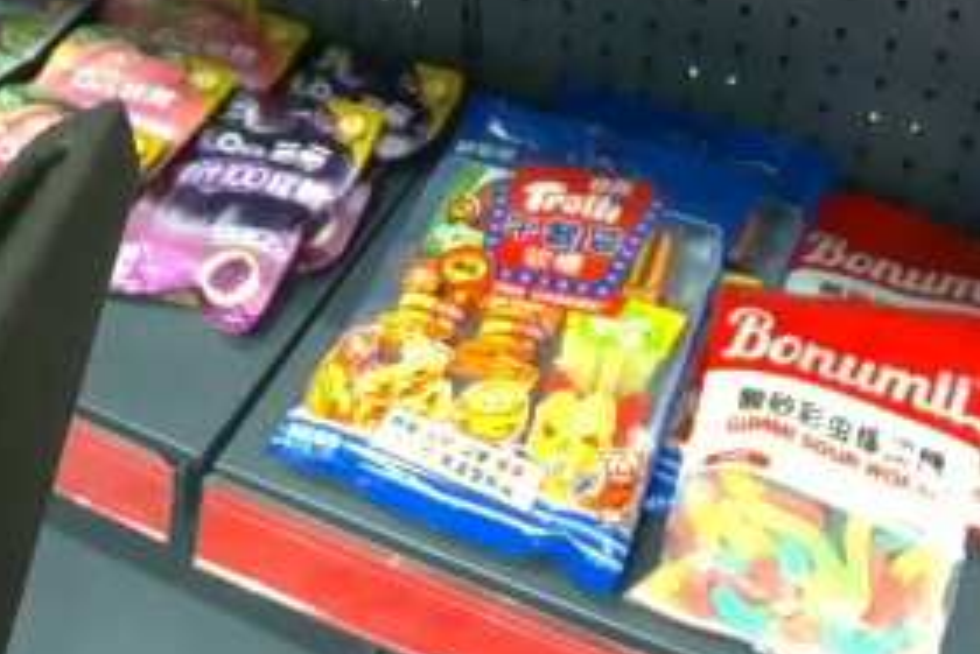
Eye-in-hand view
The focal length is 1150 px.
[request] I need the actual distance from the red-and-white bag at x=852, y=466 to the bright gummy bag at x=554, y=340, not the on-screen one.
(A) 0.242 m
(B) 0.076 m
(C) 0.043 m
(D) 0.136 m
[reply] D
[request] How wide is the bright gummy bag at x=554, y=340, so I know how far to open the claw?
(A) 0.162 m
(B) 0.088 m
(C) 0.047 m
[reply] A
